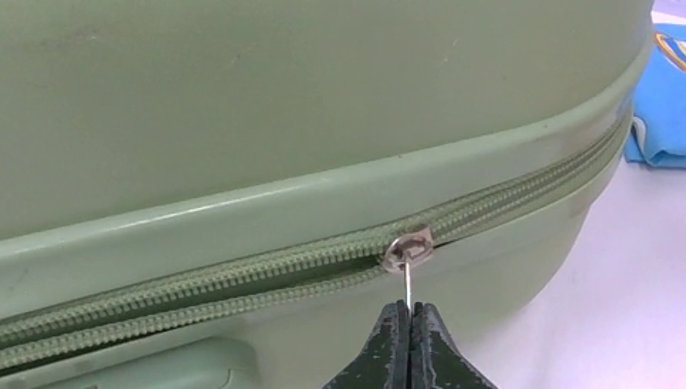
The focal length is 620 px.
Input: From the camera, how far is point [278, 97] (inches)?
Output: 4.7
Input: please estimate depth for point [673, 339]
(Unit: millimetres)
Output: 265
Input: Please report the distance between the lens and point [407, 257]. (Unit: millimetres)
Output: 154
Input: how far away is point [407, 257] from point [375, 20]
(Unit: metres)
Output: 0.061
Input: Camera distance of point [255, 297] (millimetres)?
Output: 143
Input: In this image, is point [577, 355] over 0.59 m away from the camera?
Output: No.
